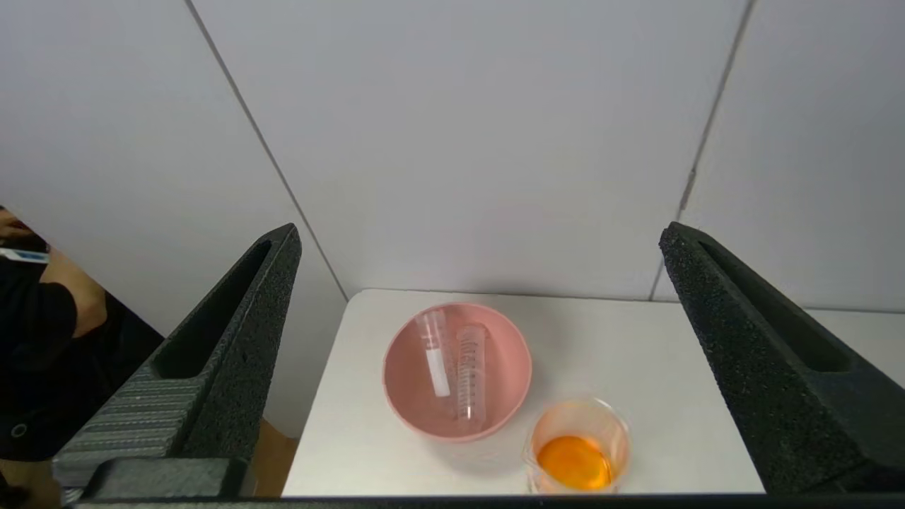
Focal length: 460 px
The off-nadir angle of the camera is 39 degrees.
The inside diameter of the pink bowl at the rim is 14 centimetres.
